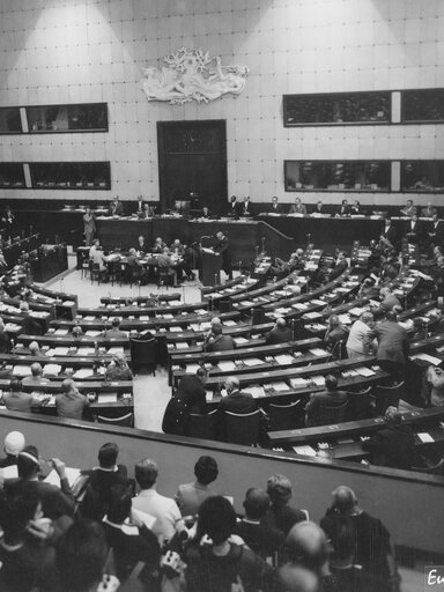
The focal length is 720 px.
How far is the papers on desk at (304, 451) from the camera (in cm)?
849.2
